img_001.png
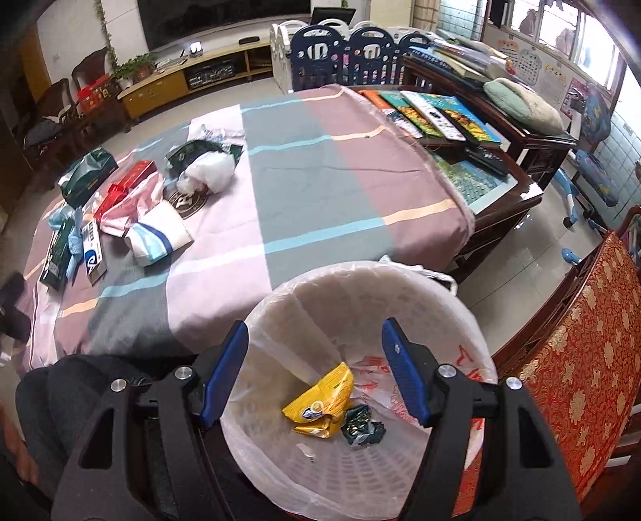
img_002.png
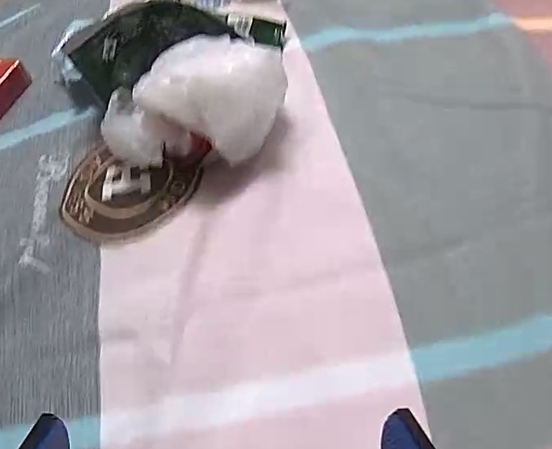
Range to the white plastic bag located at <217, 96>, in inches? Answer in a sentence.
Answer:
The camera sees the white plastic bag located at <217, 96> at a depth of 8.4 in.
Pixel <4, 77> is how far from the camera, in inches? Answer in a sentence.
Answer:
Pixel <4, 77> has a depth from the camera of 12.4 in.
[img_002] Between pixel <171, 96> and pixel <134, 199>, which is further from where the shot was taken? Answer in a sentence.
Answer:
Of pixel <134, 199> and pixel <171, 96>, the one sitting further away is pixel <134, 199>.
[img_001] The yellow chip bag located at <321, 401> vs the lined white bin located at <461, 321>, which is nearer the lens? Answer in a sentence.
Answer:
Of the yellow chip bag located at <321, 401> and the lined white bin located at <461, 321>, the one in front from the camera's view is the lined white bin.
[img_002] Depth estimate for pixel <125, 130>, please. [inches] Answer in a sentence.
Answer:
Looking through the camera, pixel <125, 130> is about 9.4 in away.
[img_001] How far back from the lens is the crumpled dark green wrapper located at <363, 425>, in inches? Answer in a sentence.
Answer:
In camera coordinates, the crumpled dark green wrapper located at <363, 425> has a depth of 12.3 in.
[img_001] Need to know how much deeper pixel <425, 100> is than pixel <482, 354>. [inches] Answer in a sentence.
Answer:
Measured from the camera, pixel <425, 100> sits behind pixel <482, 354> by 9.4 in.
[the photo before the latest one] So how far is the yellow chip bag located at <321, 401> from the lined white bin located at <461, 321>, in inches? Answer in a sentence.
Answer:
The actual distance between the yellow chip bag located at <321, 401> and the lined white bin located at <461, 321> is close to 8.1 in.
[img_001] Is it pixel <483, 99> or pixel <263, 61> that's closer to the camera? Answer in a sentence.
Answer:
Comparing pixel <483, 99> and pixel <263, 61>, the smaller distance from the camera belongs to pixel <483, 99>.
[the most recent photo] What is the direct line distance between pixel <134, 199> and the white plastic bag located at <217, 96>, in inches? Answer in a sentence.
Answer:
The real-world distance between pixel <134, 199> and the white plastic bag located at <217, 96> is approximately 2.9 in.
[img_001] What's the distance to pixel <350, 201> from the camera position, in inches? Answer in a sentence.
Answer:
Relative to the camera, pixel <350, 201> sits at a depth of 12.9 in.
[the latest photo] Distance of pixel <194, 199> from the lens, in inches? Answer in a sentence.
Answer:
The picture puts pixel <194, 199> at a depth of 9.6 in.
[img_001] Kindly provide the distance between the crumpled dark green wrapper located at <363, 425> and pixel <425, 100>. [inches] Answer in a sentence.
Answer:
Taking depth into account, the crumpled dark green wrapper located at <363, 425> and pixel <425, 100> are 26.0 in apart.
